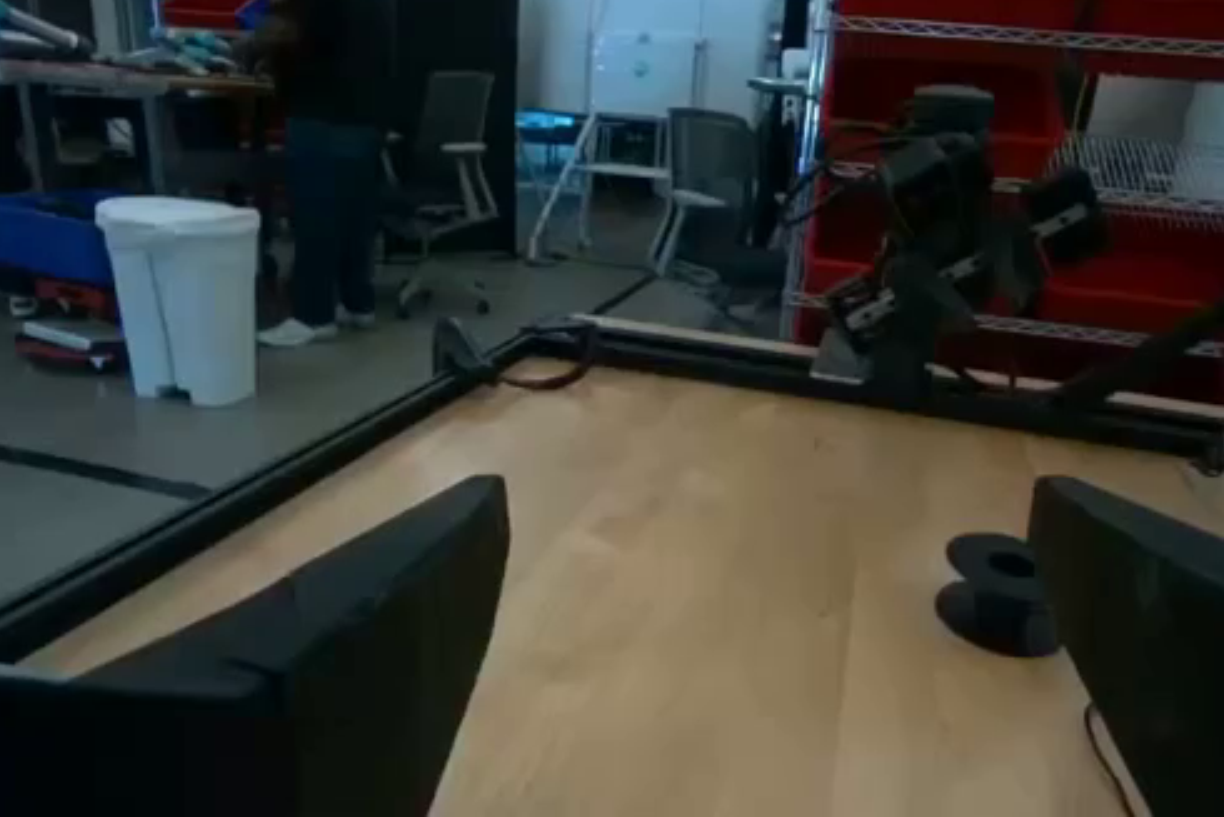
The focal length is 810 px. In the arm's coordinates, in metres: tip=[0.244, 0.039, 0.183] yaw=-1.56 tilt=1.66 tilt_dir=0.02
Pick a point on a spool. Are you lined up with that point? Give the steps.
Spool: pixel (990, 605)
Where the gripper would land if lowered straight down: below the image
Offset right in the image ≈ 0.156 m
Offset up in the image ≈ 0.269 m
Image right, in the arm's axes = (cos(yaw), sin(yaw)) = (cos(-1.56), sin(-1.56)) = (0.011, -1.000)
Image up, in the arm's axes = (-sin(yaw), cos(yaw)) = (1.000, 0.011)
Move = offset right · image right + offset up · image up = 0.156 · (0.011, -1.000) + 0.269 · (1.000, 0.011) = (0.271, -0.153) m
Target = tip + move = (0.244, 0.039) + (0.271, -0.153) = (0.515, -0.114) m
Length of the move = √(0.271² + (-0.153)²) = 0.311 m
Lined up (within 0.02 m)? 0.311 ≥ 0.02, so no
